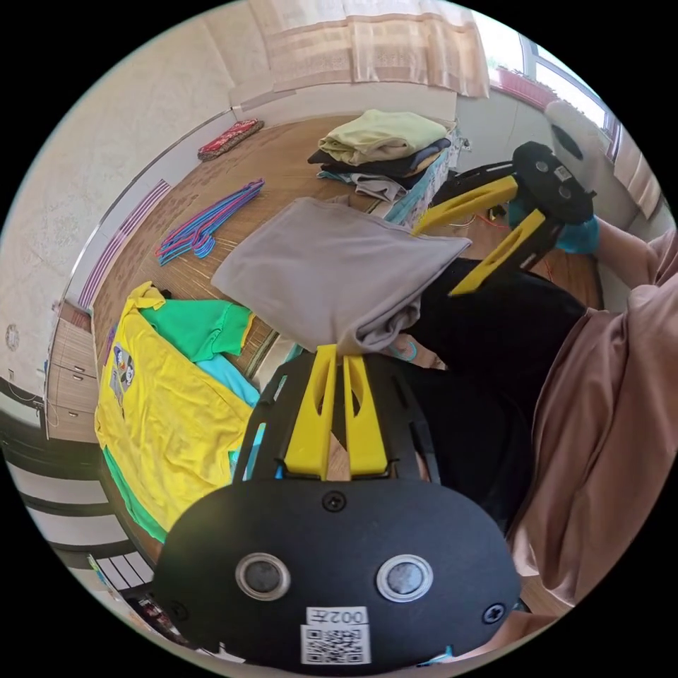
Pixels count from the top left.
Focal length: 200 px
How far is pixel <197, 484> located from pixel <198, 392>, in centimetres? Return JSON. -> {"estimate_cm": 20.1}
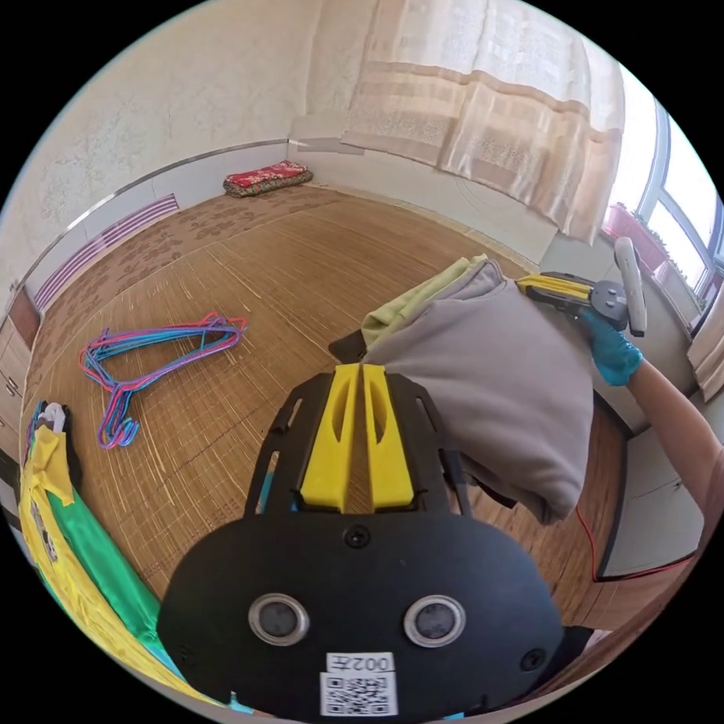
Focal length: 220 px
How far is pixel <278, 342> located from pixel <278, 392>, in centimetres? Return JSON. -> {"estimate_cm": 11.1}
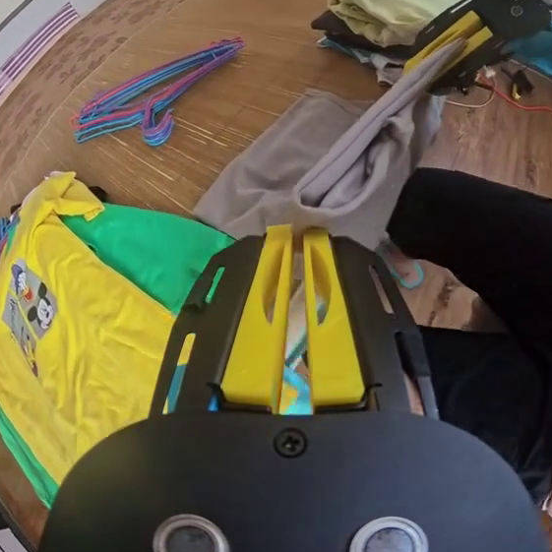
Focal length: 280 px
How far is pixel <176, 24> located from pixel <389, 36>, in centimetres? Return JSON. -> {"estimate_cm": 80.6}
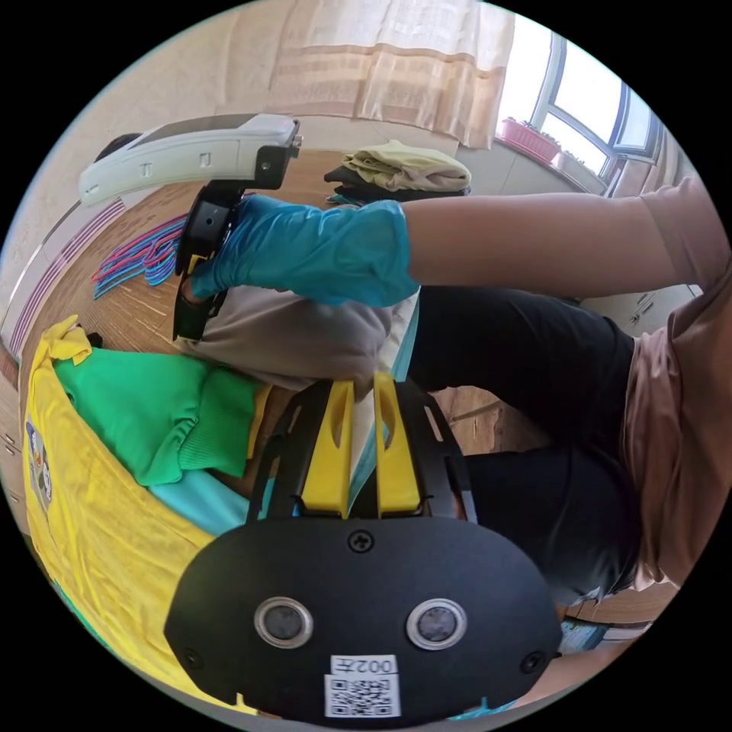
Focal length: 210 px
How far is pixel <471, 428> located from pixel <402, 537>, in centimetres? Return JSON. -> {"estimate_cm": 92.8}
